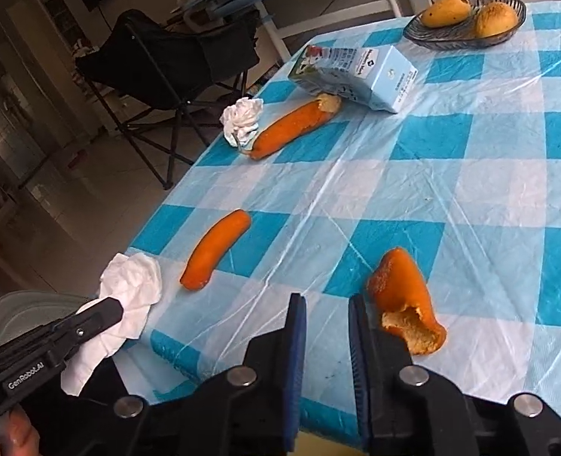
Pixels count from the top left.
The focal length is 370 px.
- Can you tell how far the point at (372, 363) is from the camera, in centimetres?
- Depth: 8.1 centimetres.
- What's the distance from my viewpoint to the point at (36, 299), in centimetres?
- Roughly 57.4 centimetres.
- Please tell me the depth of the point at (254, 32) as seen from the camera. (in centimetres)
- 115.3 centimetres from the camera.
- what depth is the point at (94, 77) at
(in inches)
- The depth is 44.8 inches.
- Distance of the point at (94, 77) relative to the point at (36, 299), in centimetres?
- Looks like 90.2 centimetres.
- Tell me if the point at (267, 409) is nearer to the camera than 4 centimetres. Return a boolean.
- False
